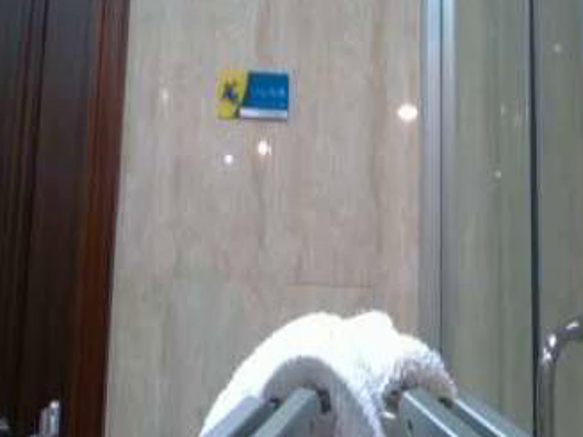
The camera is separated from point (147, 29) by 39.4 in.
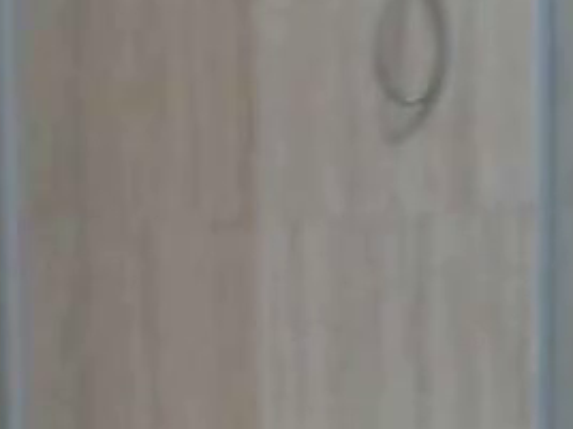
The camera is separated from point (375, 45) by 47.9 in.
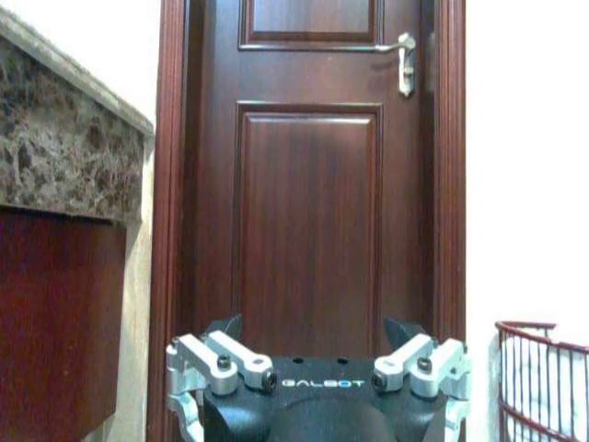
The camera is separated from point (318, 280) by 35.0 in.
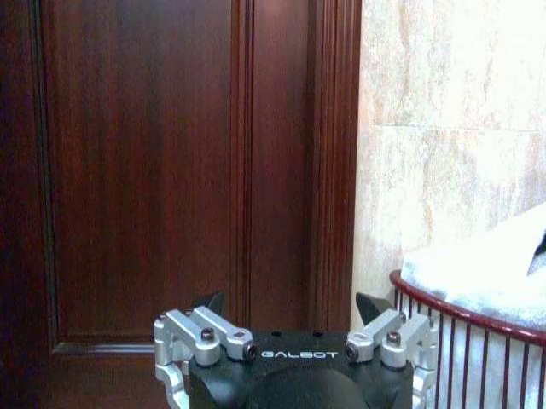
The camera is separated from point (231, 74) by 23.0 in.
